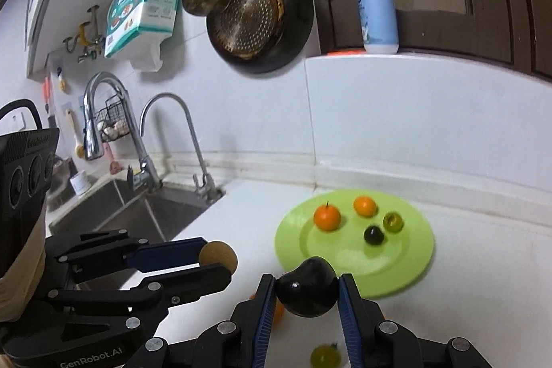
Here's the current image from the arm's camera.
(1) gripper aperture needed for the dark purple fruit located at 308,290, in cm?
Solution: About 2.8 centimeters, judging by the image.
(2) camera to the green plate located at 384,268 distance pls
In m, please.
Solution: It's roughly 0.287 meters from the lens.
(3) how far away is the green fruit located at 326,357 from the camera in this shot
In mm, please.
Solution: Approximately 190 millimeters.
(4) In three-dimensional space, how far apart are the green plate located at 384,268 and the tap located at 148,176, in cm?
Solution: About 65.1 centimeters apart.
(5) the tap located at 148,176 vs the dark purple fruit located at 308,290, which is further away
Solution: The tap is the more distant one.
